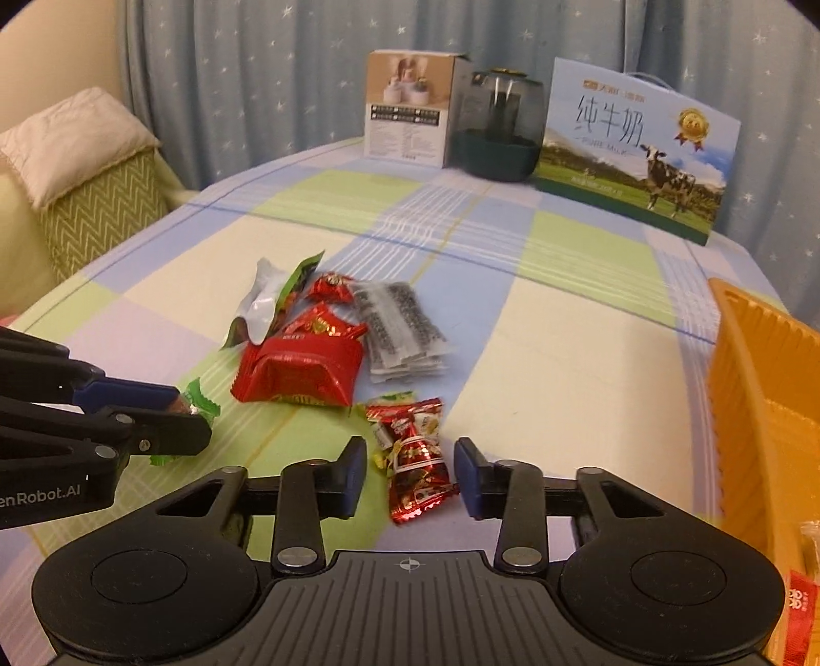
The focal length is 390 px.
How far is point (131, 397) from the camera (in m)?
0.14
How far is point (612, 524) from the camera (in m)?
0.06
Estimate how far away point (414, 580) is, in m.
0.05
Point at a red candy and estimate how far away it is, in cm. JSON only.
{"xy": [328, 287], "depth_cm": 25.4}
